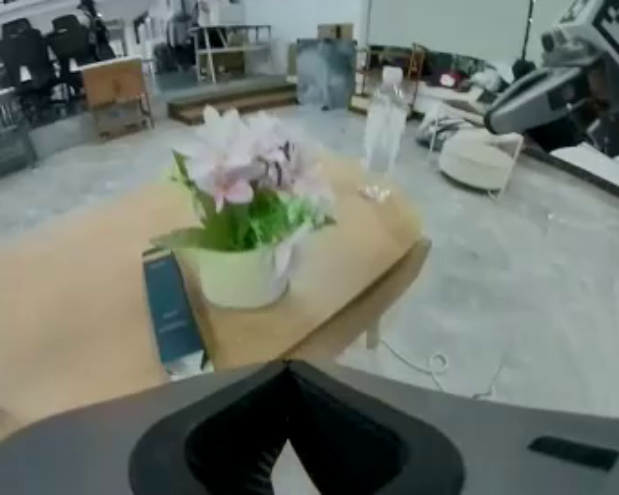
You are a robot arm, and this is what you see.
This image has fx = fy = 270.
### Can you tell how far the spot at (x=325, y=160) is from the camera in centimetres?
63.2 centimetres

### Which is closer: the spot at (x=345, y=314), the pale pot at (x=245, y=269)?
The pale pot at (x=245, y=269)

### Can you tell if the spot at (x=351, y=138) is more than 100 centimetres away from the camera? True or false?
True

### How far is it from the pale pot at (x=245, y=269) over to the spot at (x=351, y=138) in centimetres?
215.6 centimetres

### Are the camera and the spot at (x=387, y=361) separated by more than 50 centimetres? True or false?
True

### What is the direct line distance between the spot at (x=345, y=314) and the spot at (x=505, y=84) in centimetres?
285.2 centimetres

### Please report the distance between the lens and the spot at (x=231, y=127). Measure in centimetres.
21.7 centimetres

